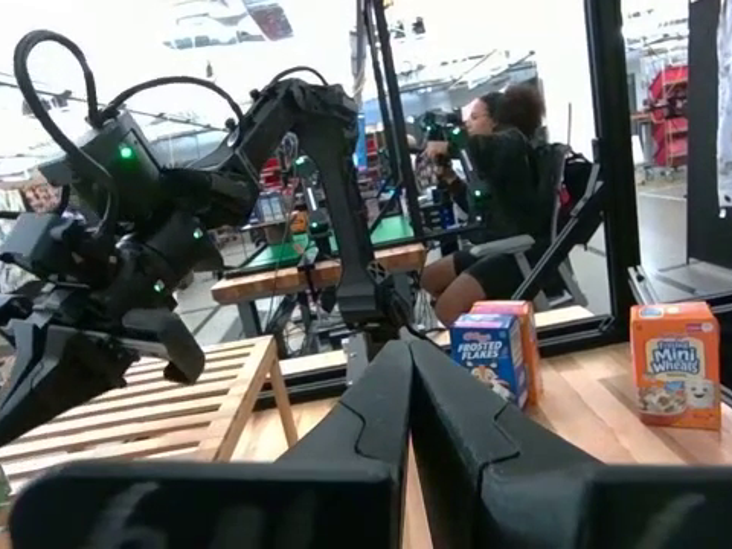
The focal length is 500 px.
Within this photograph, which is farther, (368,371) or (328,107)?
(328,107)

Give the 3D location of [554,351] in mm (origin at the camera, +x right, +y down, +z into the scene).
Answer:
(282, 115, 736)

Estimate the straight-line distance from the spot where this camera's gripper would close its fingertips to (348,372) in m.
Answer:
0.66

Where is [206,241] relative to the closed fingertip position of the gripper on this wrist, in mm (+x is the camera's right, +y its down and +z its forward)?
(-148, -48, 317)

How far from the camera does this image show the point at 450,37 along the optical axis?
14.759 feet

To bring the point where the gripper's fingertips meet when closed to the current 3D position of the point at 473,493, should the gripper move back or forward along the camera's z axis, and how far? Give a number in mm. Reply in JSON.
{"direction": "back", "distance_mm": 47}

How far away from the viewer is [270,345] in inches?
20.33

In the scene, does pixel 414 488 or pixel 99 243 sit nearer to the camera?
pixel 99 243

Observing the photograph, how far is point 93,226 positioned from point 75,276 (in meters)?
0.04

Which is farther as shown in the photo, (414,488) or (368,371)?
(414,488)

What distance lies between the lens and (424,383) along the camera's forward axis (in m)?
0.08

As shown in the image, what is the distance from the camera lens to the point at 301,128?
2.092 ft

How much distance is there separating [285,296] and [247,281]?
0.15 m

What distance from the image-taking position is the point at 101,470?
3.4 cm

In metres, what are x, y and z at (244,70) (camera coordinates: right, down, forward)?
(-1.191, -1.998, 4.849)

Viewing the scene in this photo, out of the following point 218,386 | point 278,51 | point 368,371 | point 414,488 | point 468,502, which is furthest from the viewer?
point 278,51

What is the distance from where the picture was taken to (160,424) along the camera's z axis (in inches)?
14.81

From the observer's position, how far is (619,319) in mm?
731

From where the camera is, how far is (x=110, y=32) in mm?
4468

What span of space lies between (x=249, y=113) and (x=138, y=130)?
160mm

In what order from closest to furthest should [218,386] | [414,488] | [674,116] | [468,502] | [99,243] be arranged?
[468,502]
[99,243]
[218,386]
[414,488]
[674,116]

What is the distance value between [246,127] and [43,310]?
0.26 metres

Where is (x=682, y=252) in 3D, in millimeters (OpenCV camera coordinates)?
(2441, -171, 3774)

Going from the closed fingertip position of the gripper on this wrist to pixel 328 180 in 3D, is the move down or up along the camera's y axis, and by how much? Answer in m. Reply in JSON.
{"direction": "up", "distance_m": 0.145}

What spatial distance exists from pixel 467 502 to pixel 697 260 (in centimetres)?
433.7

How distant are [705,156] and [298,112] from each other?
3.85 meters

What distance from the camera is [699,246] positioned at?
3606 mm
